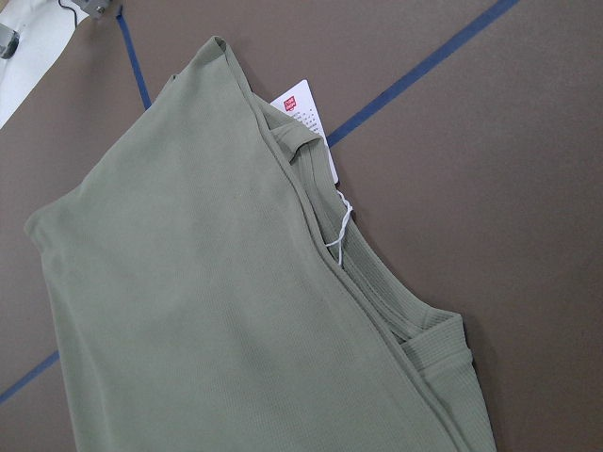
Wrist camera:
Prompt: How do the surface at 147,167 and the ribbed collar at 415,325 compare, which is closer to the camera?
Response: The ribbed collar at 415,325.

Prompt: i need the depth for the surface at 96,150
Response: 506 mm.

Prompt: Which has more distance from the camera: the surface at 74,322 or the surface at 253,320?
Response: The surface at 74,322.

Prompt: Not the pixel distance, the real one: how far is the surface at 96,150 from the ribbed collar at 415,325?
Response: 417 mm.

